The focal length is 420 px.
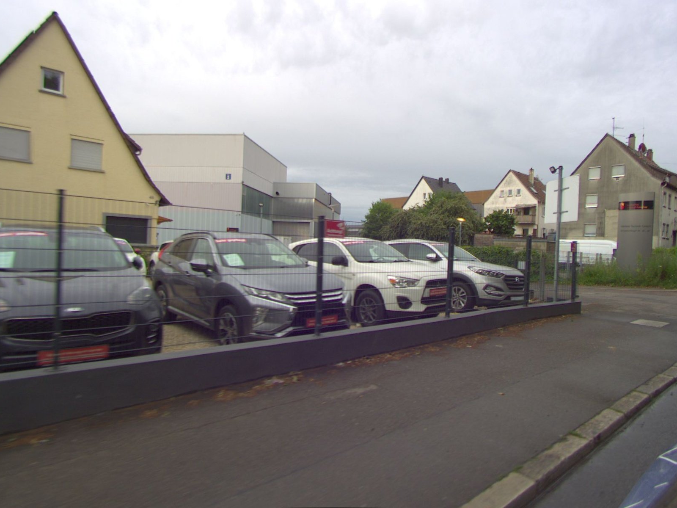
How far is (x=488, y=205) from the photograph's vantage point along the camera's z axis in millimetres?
62982

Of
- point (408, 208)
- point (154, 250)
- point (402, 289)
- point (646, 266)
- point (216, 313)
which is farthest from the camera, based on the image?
point (408, 208)

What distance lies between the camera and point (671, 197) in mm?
39942

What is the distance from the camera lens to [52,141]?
56.1 ft

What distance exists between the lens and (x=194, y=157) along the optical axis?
43.0 metres

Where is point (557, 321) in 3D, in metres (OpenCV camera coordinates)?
(4.07, 1.21, 7.86)

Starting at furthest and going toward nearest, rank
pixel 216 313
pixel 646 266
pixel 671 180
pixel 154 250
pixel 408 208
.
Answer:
pixel 408 208 → pixel 671 180 → pixel 646 266 → pixel 216 313 → pixel 154 250

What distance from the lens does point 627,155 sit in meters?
40.6

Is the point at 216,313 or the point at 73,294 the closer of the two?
the point at 73,294

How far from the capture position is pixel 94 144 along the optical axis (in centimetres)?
1819

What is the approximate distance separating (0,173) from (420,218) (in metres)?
41.8

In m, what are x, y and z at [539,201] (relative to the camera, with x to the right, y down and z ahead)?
(27.31, -6.93, 57.34)

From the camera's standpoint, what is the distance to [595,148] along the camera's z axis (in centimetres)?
4256

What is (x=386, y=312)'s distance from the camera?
701cm

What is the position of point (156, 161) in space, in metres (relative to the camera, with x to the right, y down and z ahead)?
(-19.06, -9.27, 43.61)

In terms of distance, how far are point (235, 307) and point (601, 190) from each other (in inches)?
1829

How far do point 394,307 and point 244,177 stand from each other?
38431mm

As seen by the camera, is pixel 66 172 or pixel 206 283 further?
pixel 66 172

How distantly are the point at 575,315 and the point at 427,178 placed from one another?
64473 mm

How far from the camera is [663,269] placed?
17.2m

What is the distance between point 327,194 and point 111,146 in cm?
4369

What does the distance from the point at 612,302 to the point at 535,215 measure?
49.6m
